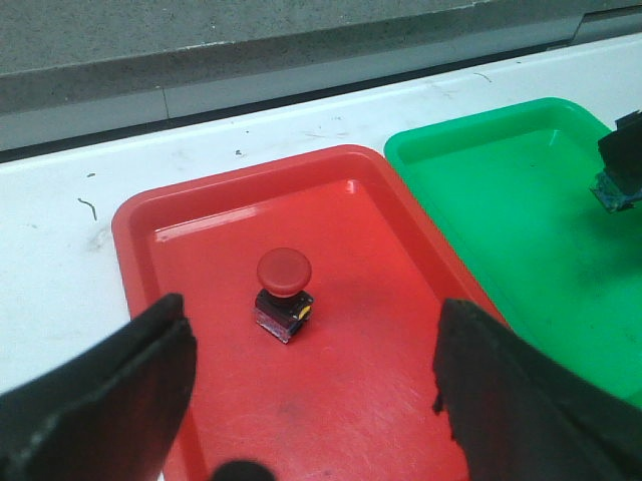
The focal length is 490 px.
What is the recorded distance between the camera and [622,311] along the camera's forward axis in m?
0.426

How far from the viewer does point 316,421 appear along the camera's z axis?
34.7 cm

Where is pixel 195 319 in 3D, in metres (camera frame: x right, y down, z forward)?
(-0.101, 0.081, 0.393)

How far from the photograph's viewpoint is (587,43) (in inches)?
28.53

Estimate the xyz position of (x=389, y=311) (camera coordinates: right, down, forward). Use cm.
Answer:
(5.7, 7.7, 41.0)

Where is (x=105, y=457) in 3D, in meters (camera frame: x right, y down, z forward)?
(-0.033, 0.036, 0.075)

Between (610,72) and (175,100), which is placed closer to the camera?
(175,100)

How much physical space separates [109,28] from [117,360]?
495 mm

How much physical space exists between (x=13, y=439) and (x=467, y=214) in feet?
1.535

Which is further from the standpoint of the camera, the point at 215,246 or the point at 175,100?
the point at 175,100

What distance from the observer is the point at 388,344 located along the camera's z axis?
39.0cm

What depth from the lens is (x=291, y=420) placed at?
0.347 meters

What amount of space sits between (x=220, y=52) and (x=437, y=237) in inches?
11.13

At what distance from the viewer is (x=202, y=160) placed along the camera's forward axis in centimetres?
51.7

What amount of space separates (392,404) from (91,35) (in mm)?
434

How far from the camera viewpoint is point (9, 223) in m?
0.447

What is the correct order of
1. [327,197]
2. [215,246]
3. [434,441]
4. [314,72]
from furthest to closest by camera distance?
[314,72]
[327,197]
[215,246]
[434,441]

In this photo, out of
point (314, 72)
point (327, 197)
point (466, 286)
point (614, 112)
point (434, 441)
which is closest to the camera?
point (434, 441)

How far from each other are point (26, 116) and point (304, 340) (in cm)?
34.3

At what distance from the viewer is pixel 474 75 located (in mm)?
652

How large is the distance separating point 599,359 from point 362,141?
0.308m

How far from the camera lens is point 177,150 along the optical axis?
52.5cm

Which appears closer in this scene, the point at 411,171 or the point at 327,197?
the point at 327,197
